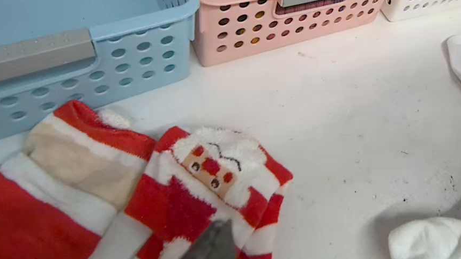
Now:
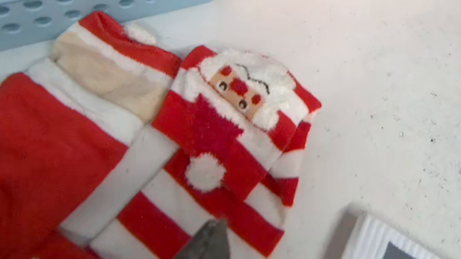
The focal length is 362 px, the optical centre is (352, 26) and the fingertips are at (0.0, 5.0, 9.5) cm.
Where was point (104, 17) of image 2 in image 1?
[79, 106]
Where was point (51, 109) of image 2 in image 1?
[23, 204]
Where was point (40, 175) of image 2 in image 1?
out of view
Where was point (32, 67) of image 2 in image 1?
[5, 162]
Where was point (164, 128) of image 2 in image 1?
[137, 214]
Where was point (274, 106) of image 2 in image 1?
[245, 183]
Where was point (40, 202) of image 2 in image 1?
out of view
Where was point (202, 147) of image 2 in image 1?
[175, 230]
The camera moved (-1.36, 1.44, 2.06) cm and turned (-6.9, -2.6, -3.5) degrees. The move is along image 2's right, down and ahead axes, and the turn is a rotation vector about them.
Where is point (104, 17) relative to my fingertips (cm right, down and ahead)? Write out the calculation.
Match in image 1: (79, 106)
Lens distortion: small, but non-square pixels can throw off triangulation
Depth by eye ~ 23.3 cm
Right of the camera = (x - centre x) * depth / focal length = (104 - 352) * 23.3 / 362 = -16.0 cm
Down from the camera = (y - centre y) * depth / focal length = (17 - 26) * 23.3 / 362 = -0.6 cm
Offset = (right, down, depth) - fingertips = (-16.0, -0.6, 23.3) - (0.0, 5.0, 9.5) = (-16.0, -5.6, 13.8) cm
If I closed now, would that point be between the fingertips? no
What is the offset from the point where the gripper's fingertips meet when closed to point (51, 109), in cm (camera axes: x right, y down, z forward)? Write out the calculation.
Match in image 1: (23, 204)
Lens distortion: small, but non-square pixels can throw off triangulation
Depth by eye ~ 20.2 cm
Right of the camera ~ -16.8 cm
Down from the camera ~ 4.3 cm
Offset = (right, down, depth) - fingertips = (-16.8, 4.3, 20.2) - (0.0, 5.0, 9.5) = (-16.8, -0.7, 10.7) cm
If I closed now, would that point be between the fingertips? no
